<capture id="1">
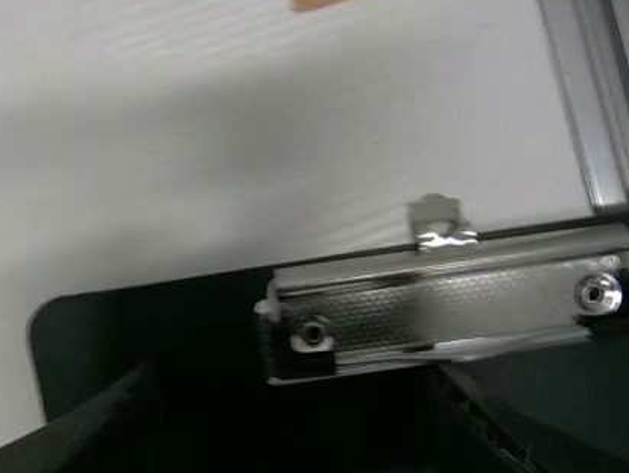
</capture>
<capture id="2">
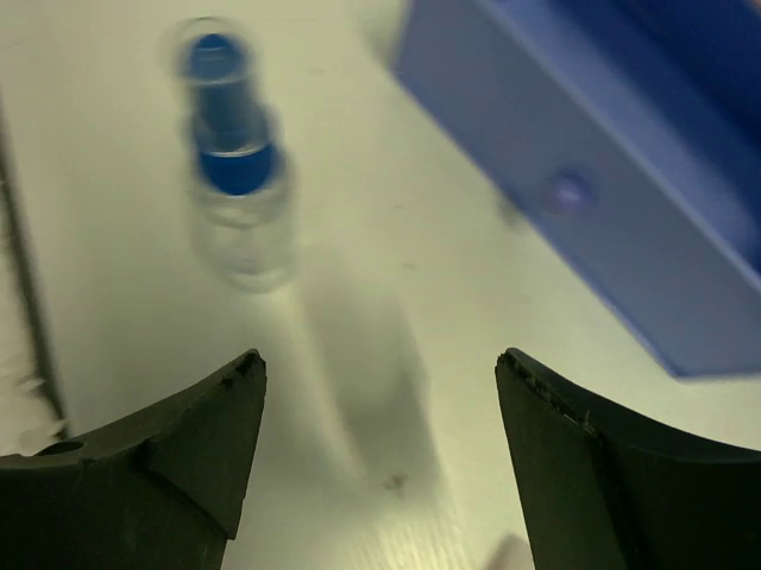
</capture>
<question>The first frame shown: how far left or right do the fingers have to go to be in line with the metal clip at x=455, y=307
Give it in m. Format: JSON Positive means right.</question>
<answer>{"right_m": 0.040}</answer>
